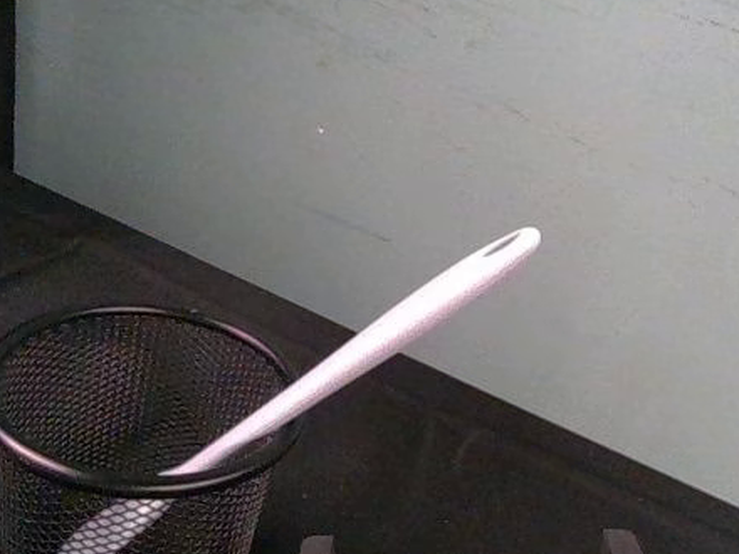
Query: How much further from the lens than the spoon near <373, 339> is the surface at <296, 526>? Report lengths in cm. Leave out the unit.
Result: 11.7
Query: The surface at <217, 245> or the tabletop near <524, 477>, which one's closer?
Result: tabletop near <524, 477>
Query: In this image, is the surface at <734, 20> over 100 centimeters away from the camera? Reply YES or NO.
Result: NO
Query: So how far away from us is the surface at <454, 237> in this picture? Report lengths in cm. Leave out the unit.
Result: 72.7
